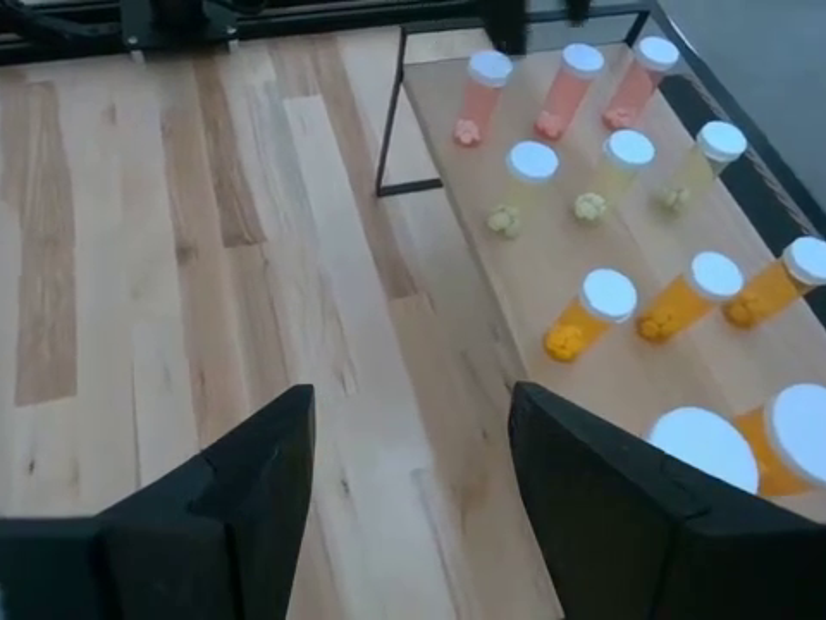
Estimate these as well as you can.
how far do my fingers have to go to hit the pink bottle at x=654, y=50, each way
Right: 0.182 m, then up: 0.089 m, then forward: 0.304 m.
how much the gripper must go left-right, up-down and front-back for touching the red-pink bottle at x=489, y=66?
Right: 0.068 m, then up: 0.077 m, then forward: 0.278 m.
How far must the jaws travel forward to reach the level of the white cap at x=692, y=433?
0.101 m.
In this camera frame, is the white cap at x=692, y=433 above or below where the gripper is pointing, i.e. should it move up or down?
Down.
